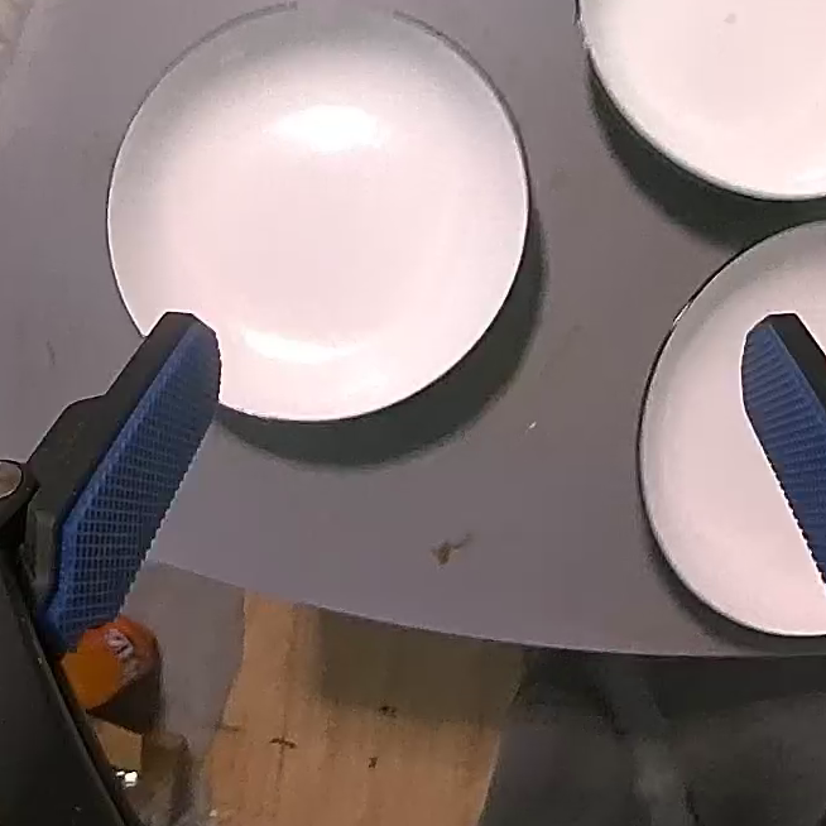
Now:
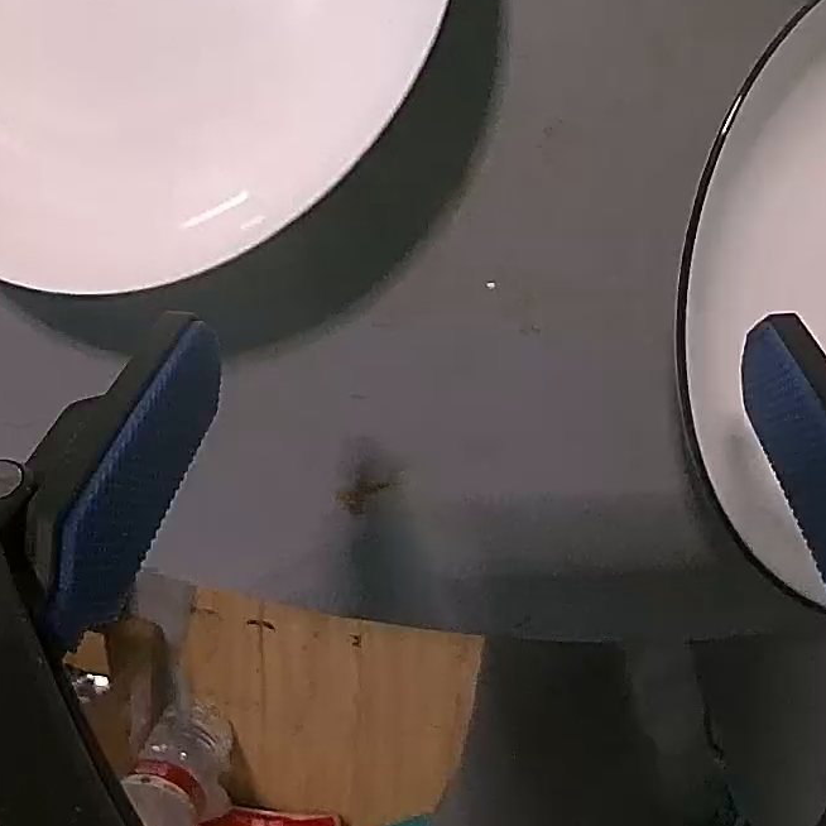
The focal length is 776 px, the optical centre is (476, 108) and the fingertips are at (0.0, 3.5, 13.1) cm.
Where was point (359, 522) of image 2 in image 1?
[445, 572]
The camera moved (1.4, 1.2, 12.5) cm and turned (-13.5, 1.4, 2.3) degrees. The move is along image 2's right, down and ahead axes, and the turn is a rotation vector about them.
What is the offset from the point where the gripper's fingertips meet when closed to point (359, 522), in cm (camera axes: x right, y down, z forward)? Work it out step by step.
Same point in image 1: (445, 572)
Lens distortion: too large to triangulate
Estimated depth ≈ 17.0 cm
Right of the camera ≈ -2.9 cm
Down from the camera ≈ 10.2 cm
From the fingertips = (right, down, depth) − fingertips = (-2.9, 10.2, 17.0) − (0.0, 3.5, 13.1) = (-2.9, 6.7, 3.9) cm
Is that point where the fingertips would close? no
